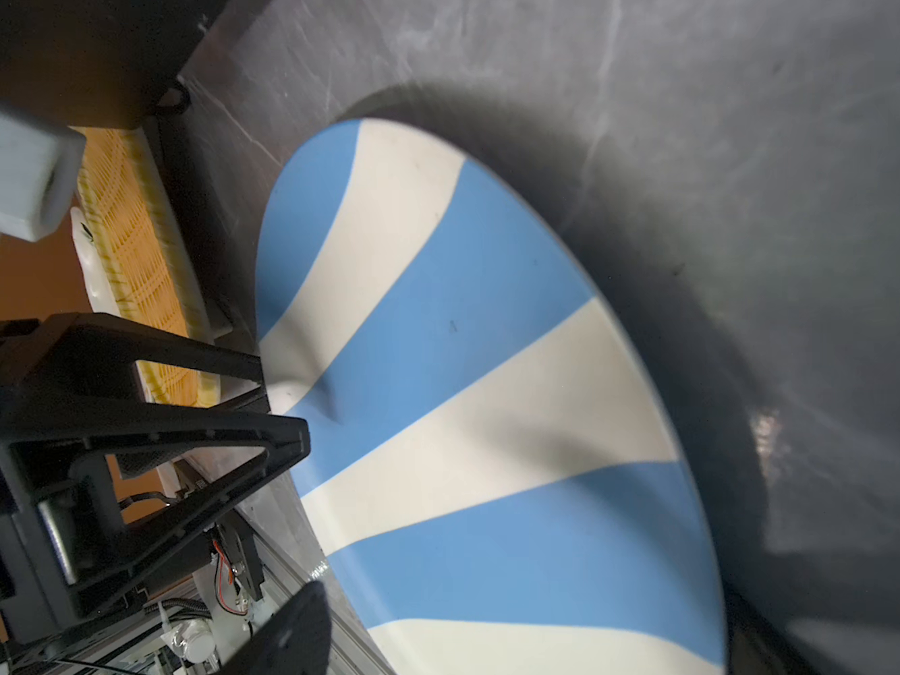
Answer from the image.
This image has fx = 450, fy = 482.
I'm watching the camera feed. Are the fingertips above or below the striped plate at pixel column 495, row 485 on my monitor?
In the image, the fingertips are below the striped plate at pixel column 495, row 485.
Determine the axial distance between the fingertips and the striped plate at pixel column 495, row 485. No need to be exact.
35 millimeters forward.
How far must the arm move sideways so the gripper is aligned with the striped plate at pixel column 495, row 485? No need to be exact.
6 millimeters to the left, more or less.
